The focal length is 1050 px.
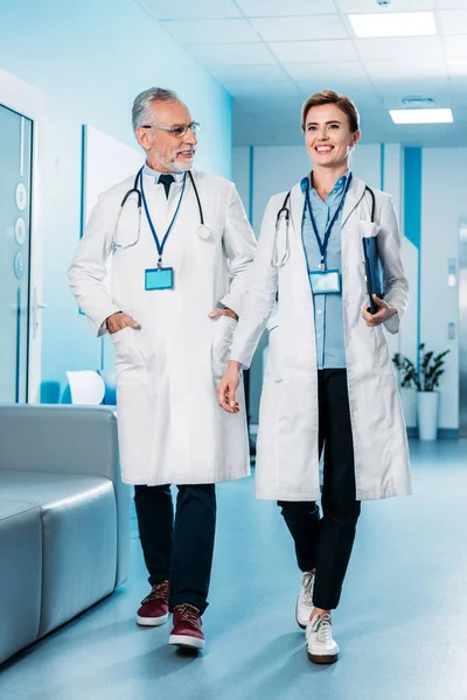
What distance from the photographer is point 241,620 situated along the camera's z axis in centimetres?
340

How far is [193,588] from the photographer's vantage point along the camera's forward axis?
3066 millimetres

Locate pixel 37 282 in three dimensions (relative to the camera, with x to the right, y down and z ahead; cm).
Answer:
(-93, -32, 499)

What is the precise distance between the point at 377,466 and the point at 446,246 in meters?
8.90

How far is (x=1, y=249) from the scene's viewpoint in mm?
4754

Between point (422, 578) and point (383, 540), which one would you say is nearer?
point (422, 578)

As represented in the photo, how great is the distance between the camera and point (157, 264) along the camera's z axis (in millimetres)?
3176

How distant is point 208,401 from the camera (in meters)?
3.11

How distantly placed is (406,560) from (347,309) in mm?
1834

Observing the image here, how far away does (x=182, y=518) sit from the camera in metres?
3.09

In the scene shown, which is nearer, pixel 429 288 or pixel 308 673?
pixel 308 673

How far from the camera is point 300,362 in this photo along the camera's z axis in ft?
9.73

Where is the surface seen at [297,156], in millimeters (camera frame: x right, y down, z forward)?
(692, -2100, 11375)

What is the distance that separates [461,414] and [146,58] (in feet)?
20.5

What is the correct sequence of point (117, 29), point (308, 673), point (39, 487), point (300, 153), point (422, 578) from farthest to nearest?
1. point (300, 153)
2. point (117, 29)
3. point (422, 578)
4. point (39, 487)
5. point (308, 673)

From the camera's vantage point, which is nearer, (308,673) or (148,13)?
(308,673)

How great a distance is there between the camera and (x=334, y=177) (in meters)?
3.07

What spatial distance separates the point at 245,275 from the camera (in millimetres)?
3203

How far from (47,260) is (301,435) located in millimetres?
2519

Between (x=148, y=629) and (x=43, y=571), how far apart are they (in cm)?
42

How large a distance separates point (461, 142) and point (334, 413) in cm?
877

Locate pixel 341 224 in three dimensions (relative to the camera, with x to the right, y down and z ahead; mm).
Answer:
(309, -359, 2992)

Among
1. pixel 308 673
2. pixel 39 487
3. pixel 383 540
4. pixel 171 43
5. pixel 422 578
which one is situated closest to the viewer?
pixel 308 673
